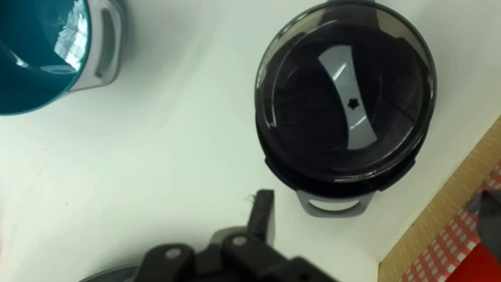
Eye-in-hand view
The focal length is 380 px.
| width of the lid located at (301, 116) | 12.4 cm. |
| the black pot located at (339, 188) span across | 12.5 cm. |
| the black pot located at (339, 188) to the lid located at (301, 116) dist | 5.8 cm. |
